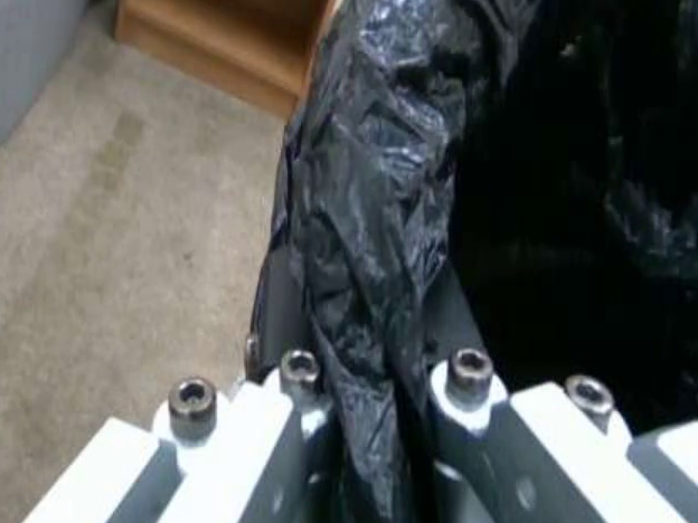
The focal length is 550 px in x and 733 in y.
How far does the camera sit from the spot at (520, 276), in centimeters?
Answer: Approximately 21 centimeters
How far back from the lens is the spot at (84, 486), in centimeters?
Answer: Approximately 7 centimeters
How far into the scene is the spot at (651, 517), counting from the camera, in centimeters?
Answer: Approximately 7 centimeters
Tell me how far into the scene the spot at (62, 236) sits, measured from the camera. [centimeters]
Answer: Approximately 67 centimeters
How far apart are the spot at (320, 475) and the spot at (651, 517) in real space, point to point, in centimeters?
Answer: Approximately 5 centimeters
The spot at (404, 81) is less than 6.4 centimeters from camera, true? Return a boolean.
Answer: False
